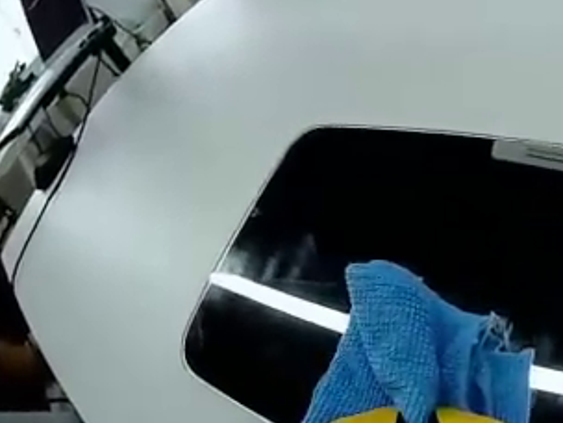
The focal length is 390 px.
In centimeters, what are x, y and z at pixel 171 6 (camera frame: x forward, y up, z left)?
(425.8, 248.6, 152.4)

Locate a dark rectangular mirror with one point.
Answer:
(523, 249)

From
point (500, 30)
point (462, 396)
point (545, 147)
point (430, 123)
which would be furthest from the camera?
point (500, 30)

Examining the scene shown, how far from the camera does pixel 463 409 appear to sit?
90 millimetres

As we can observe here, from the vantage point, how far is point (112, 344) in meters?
0.24

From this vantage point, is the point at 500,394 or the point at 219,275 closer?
the point at 500,394

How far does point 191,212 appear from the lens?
27.0 cm

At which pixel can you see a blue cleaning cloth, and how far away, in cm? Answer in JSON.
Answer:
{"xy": [412, 351], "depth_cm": 10.1}

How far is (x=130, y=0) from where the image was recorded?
13.226ft

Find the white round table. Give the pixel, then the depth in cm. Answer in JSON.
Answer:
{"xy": [560, 26], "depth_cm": 20.5}

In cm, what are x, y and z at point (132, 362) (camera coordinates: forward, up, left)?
(22.0, -8.9, 9.9)

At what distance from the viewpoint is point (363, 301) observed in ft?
0.39

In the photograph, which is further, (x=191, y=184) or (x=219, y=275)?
(x=191, y=184)

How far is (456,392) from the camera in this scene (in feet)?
0.30

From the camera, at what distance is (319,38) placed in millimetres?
345

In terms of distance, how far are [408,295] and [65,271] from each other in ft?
1.14

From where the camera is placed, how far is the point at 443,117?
0.20 meters

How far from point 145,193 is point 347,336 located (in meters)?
0.26

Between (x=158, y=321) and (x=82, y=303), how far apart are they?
116mm

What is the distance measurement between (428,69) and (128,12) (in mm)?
4926
